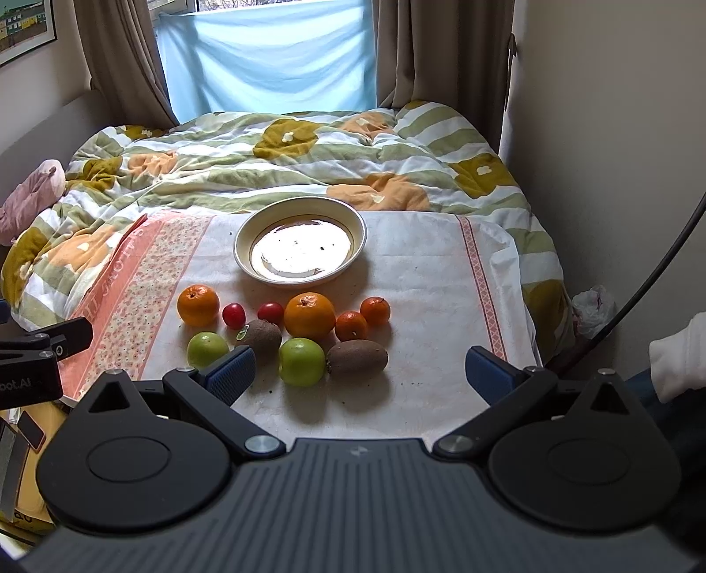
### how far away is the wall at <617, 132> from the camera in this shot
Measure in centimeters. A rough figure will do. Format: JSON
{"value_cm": 62}

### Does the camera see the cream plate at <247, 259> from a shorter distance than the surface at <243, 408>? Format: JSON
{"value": false}

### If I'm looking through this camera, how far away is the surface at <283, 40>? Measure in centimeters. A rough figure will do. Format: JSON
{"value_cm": 132}

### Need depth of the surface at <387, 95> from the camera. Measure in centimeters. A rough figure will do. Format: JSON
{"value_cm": 136}

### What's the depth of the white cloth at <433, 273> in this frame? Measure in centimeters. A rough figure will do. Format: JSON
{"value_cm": 47}

